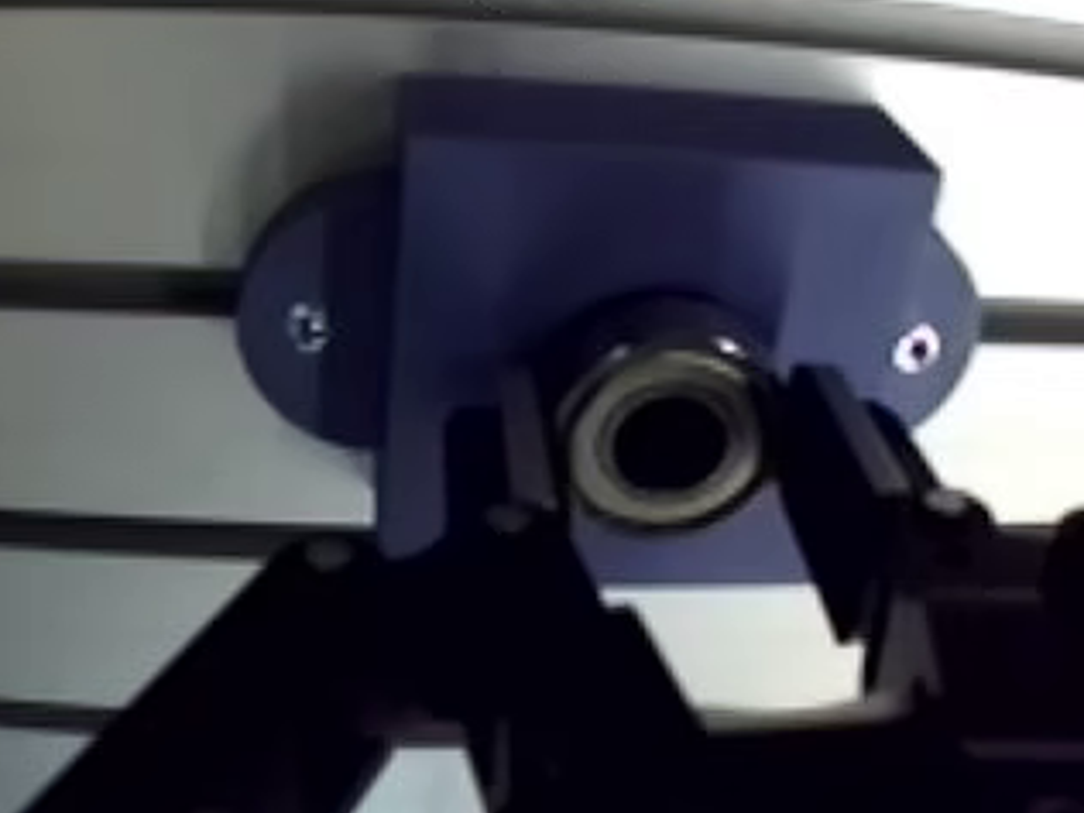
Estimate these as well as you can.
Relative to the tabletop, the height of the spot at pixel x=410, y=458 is 2.6cm.
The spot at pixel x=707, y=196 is 2.4cm above the tabletop.
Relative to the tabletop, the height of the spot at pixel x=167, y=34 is 0.0cm.
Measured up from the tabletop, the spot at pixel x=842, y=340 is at 2.4cm.
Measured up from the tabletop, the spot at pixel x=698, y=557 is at 2.8cm.
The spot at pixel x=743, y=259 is 2.4cm above the tabletop.
